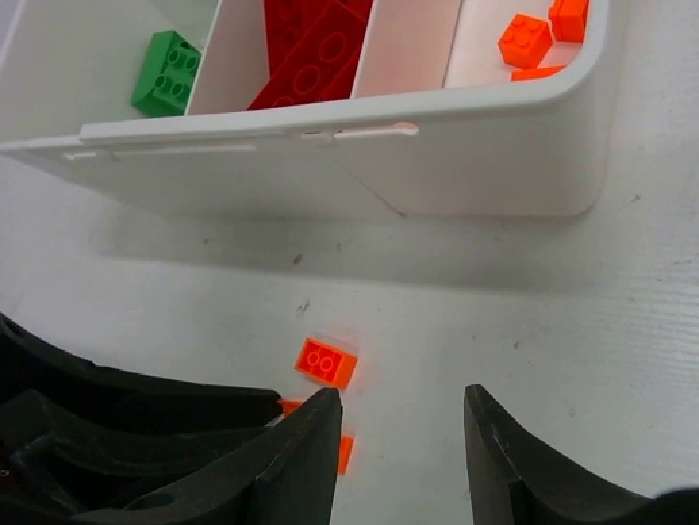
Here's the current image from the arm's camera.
If you flipped this picture across its horizontal axis, on which side of the small orange plastic brick seen at x=527, y=39 would the green lego seen at x=169, y=68 be: left or right?

left

If a tag for the gripper must sit beside it facing away from the green lego seen at x=169, y=68, should it go on the gripper's right or left side?

right

If you push the small orange plastic brick seen at x=527, y=39 toward the centre of the photo, on which side of it are you, right or left?

right

